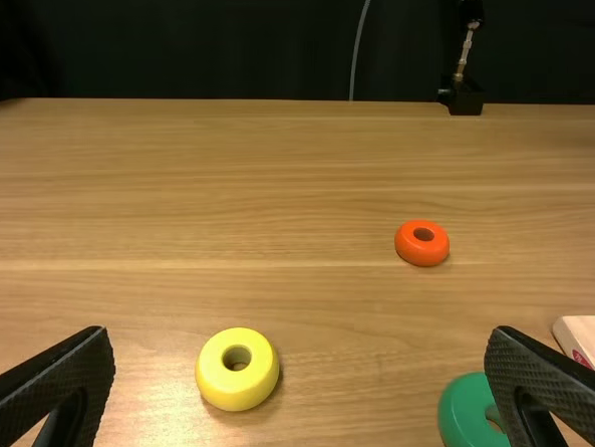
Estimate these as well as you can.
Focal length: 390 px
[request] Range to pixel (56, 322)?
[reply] 26.6 cm.
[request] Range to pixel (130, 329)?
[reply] 26.4 cm.
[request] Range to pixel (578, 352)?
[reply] 24.2 cm.
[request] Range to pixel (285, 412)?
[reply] 22.4 cm.
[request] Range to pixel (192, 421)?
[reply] 21.9 cm.
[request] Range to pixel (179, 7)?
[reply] 58.8 cm.
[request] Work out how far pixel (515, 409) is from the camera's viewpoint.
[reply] 7.3 cm.
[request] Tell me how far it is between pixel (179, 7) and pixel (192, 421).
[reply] 58.8 cm.
